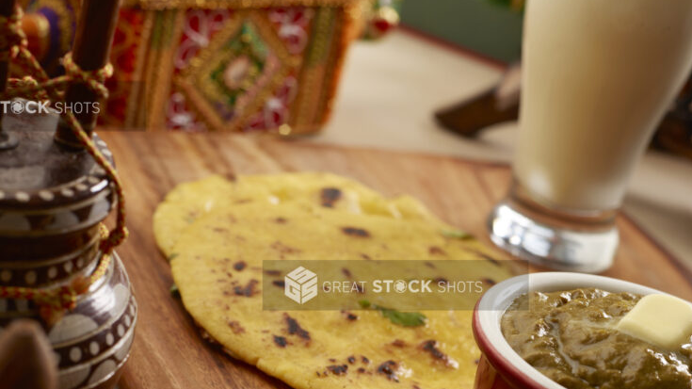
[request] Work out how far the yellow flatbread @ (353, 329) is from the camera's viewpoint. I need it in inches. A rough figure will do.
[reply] 25 in
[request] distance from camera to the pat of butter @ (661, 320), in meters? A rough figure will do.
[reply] 0.52 m
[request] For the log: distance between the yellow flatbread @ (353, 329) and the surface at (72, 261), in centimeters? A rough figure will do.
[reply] 18 cm
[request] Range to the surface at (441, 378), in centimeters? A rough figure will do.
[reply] 61 cm
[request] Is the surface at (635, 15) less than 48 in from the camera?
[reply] Yes
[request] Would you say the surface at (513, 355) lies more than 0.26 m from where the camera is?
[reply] Yes
